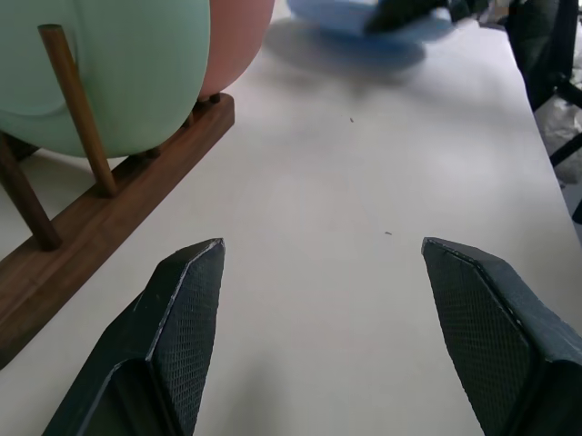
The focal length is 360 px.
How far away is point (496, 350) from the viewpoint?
6.7cm

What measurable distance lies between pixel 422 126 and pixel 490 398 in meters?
0.270

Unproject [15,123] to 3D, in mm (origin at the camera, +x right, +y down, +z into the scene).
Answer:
(-126, -44, 162)

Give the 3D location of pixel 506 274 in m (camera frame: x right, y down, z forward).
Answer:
(0.044, 0.011, 0.073)

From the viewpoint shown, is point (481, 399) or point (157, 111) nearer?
point (481, 399)

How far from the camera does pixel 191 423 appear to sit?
0.230ft

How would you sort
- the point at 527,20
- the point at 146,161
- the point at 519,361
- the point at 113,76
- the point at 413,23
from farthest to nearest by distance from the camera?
the point at 527,20 > the point at 413,23 > the point at 146,161 > the point at 113,76 > the point at 519,361

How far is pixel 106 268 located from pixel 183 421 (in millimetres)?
129

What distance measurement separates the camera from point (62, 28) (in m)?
0.123

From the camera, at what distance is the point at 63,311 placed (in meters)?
0.155

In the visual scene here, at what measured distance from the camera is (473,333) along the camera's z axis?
0.245ft

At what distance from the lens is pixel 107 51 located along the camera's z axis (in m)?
0.130

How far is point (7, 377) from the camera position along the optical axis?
137 mm

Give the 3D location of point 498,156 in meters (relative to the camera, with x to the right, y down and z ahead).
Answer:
(0.167, -0.051, 0.286)

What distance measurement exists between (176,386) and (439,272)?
0.225 feet

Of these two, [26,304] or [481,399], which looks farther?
[26,304]

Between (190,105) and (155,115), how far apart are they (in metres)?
0.018

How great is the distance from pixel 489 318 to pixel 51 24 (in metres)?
0.161

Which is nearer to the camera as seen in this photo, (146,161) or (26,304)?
(26,304)

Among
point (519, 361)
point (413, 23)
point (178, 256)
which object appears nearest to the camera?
point (519, 361)

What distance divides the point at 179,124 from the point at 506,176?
9.31 inches

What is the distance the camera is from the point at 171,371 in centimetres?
6.3

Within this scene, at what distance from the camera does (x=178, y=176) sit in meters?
0.219
